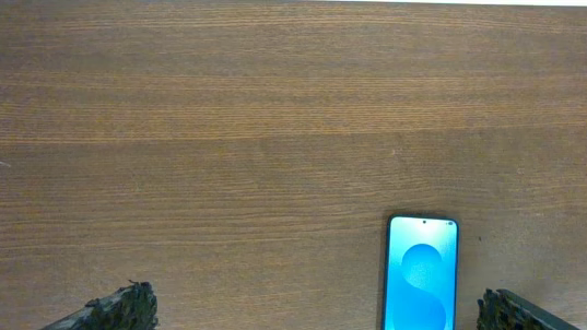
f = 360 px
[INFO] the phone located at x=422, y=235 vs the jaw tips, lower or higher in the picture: higher
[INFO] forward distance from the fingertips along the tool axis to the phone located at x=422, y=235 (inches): 9
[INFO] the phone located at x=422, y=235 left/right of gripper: right
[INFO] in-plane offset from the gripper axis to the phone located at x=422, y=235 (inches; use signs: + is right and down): [4, 6]
